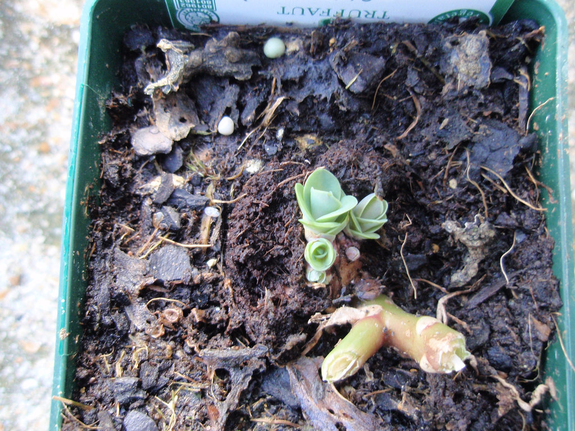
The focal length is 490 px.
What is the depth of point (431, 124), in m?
0.103
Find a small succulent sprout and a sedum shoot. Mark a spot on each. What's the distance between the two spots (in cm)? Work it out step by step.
Small succulent sprout: at (323, 205), depth ≈ 9.0 cm
Sedum shoot: at (400, 337), depth ≈ 8.8 cm
Gap across the image ≈ 2.7 cm
Depth gap = 9.0 - 8.8 = 0.2 cm
Straight-line distance = sqrt(gap across the image^2 + depth gap^2) = sqrt(2.7^2 + 0.2^2) = 2.7 cm
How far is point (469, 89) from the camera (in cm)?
10.1
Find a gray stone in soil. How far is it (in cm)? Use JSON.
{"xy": [170, 264], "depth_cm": 9.8}
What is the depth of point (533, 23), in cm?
9.9
